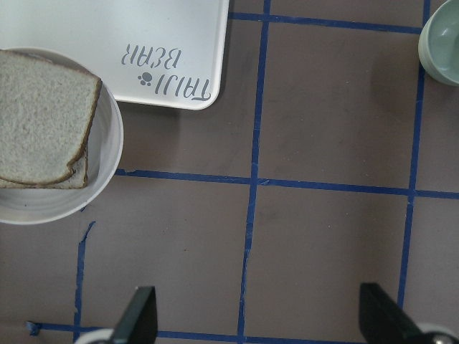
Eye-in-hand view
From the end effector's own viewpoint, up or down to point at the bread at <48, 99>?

up

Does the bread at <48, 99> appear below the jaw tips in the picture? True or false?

false

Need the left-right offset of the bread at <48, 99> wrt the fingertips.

left by 20.1cm

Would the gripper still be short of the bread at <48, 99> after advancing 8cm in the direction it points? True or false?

true

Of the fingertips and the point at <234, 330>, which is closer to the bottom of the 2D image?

the point at <234, 330>

